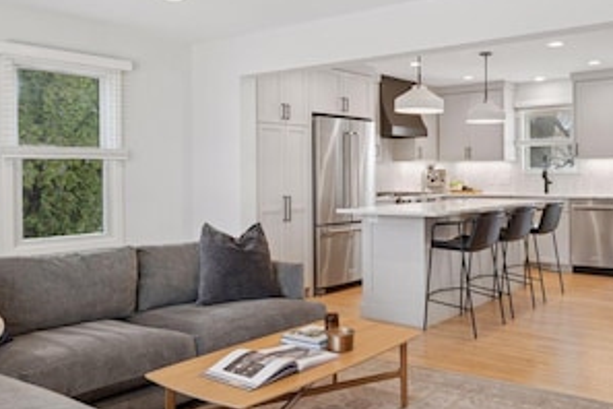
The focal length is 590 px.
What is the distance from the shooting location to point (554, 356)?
3775mm

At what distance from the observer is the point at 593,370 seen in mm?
3447

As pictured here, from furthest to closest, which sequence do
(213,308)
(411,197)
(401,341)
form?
(411,197), (213,308), (401,341)

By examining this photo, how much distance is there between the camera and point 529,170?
7757mm

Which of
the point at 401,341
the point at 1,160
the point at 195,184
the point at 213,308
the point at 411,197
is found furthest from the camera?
the point at 411,197

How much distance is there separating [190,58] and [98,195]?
153 centimetres

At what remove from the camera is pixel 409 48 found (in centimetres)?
419

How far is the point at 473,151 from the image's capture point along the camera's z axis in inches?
316

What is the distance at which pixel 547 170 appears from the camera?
747cm

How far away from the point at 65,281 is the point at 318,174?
315cm

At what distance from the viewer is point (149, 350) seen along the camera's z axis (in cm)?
309

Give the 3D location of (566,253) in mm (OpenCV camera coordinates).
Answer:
(3270, 618, 6981)

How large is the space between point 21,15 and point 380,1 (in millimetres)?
2693

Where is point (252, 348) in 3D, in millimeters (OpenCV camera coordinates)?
(-224, 678, 2960)

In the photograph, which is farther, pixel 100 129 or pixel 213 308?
pixel 100 129

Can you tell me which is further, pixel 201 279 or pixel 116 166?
pixel 116 166

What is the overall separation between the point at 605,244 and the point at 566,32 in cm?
404

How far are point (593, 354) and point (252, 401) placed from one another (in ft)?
8.45

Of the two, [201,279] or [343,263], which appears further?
[343,263]

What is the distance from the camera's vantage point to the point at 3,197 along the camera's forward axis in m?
4.88

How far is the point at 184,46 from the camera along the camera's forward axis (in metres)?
5.90

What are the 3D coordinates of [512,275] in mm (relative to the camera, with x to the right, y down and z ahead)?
(2149, 742, 5873)

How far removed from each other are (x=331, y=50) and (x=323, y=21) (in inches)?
10.6
